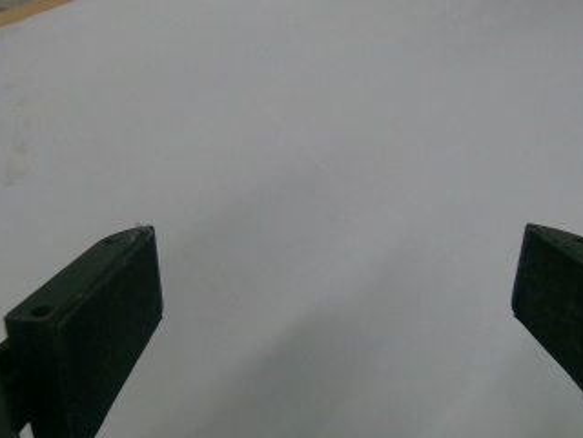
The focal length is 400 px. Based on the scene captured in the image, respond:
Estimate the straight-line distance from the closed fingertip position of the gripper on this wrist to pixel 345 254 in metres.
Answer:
0.051

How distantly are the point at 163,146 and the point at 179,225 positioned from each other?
5.5cm

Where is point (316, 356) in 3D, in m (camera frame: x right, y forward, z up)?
(0.009, 0.139, -0.048)

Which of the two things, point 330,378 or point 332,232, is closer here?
point 330,378

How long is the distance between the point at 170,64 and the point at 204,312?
0.178m

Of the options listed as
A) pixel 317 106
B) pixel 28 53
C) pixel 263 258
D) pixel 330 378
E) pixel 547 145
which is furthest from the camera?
pixel 28 53

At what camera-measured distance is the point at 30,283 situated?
0.544 ft

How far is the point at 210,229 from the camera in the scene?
175 millimetres

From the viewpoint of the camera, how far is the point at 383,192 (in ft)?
0.588

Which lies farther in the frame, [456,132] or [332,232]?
[456,132]

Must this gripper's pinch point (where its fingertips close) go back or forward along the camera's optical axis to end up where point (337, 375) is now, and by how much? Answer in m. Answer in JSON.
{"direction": "forward", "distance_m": 0.022}

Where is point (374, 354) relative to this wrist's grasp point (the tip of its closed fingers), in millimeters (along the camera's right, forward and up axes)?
(18, 25, -41)

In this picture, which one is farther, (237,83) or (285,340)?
(237,83)

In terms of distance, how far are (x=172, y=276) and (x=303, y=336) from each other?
6.0cm

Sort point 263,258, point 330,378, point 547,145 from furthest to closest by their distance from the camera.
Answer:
point 547,145 > point 263,258 > point 330,378

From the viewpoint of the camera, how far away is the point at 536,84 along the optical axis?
21.4cm

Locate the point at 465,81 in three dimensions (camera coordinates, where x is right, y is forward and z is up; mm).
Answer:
(98, 221, 78)

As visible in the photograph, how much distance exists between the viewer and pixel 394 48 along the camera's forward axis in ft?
0.809

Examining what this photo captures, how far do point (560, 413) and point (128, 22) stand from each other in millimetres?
341

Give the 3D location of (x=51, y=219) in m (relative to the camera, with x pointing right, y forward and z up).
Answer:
(-0.113, 0.186, 0.000)

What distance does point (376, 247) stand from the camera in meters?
0.163

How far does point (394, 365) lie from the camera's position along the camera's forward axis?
0.134 meters

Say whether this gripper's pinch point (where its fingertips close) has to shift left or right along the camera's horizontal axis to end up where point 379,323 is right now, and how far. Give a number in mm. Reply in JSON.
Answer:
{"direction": "right", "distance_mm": 21}

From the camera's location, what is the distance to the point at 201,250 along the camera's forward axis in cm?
16.9

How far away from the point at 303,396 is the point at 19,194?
17.2 cm

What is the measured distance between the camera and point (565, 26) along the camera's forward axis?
24.5 centimetres
